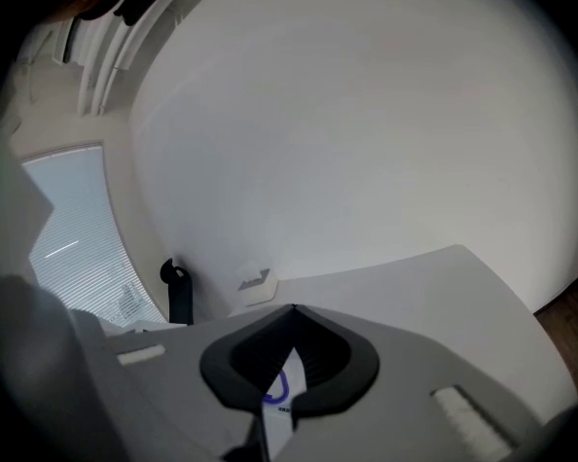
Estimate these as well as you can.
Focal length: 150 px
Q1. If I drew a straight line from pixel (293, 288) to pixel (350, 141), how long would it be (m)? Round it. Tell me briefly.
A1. About 0.49 meters apart.

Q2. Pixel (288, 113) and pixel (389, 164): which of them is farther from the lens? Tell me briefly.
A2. I'd go with pixel (288, 113).

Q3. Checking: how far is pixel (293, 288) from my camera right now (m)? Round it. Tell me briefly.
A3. Somewhere near 0.49 meters.

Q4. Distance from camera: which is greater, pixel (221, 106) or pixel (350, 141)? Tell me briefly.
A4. Pixel (221, 106) is the farther one.

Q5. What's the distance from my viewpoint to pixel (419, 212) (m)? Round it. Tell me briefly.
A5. About 0.32 meters from the camera.

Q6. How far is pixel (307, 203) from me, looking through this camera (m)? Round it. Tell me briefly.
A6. Roughly 0.44 meters.

